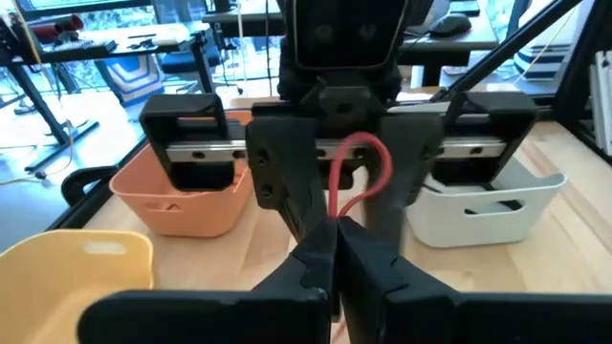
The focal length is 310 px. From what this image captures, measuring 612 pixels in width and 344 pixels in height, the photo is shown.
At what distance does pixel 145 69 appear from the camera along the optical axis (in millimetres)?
3028

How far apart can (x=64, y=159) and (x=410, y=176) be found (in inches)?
117.26

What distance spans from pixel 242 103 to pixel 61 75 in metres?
3.524

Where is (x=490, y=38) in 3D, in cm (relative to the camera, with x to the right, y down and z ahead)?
(40.2, -30.3, 68.1)

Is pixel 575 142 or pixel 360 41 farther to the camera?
pixel 575 142

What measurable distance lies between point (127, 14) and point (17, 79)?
44.87 inches

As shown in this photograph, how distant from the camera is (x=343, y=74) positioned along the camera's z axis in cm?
15.2

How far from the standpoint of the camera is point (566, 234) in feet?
1.069

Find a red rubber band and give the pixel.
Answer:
[359,172]

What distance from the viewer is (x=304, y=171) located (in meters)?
0.128

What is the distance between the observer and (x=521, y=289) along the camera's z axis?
0.283 m

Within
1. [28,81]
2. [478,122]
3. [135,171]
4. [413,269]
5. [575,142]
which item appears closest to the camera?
[413,269]

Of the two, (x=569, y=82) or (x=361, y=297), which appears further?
(x=569, y=82)

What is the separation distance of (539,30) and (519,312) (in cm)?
54.4

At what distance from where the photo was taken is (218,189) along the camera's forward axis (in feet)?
0.581

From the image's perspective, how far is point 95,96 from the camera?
3.322 m

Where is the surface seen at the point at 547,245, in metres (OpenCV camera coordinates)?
(0.248, 0.073, 0.318)

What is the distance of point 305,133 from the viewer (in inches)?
5.17
